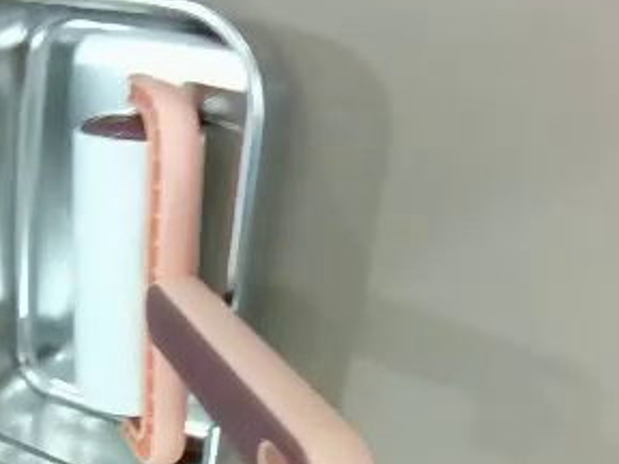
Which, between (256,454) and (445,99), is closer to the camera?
(256,454)

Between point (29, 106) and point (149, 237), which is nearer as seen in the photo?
point (149, 237)

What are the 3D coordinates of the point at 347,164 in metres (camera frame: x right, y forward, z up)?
(0.013, 0.272, 0.024)

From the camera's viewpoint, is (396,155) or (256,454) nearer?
(256,454)

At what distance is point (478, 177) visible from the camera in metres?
0.259

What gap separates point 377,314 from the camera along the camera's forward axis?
0.281m

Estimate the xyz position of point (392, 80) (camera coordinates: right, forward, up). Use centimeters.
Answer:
(2.8, 26.1, 5.2)

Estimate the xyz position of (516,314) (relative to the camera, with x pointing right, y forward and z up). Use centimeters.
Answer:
(7.3, 26.6, -2.8)

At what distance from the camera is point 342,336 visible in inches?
11.31

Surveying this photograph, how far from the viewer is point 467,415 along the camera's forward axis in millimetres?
279

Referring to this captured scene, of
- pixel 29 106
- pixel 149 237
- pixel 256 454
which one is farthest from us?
pixel 29 106

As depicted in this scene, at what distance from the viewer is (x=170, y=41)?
0.911 feet

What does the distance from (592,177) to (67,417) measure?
8.98 inches

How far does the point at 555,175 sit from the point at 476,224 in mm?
32

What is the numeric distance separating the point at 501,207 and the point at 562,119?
36 millimetres

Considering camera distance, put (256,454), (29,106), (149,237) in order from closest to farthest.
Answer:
(256,454), (149,237), (29,106)

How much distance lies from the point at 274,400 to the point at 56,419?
0.174 meters

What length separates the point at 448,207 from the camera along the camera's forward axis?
26.5 centimetres

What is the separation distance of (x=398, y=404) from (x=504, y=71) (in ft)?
0.417

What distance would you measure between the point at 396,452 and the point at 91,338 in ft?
0.405

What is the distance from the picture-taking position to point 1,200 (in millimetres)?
302

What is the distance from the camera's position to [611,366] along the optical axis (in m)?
0.258

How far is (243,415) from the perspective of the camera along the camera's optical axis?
0.179 meters
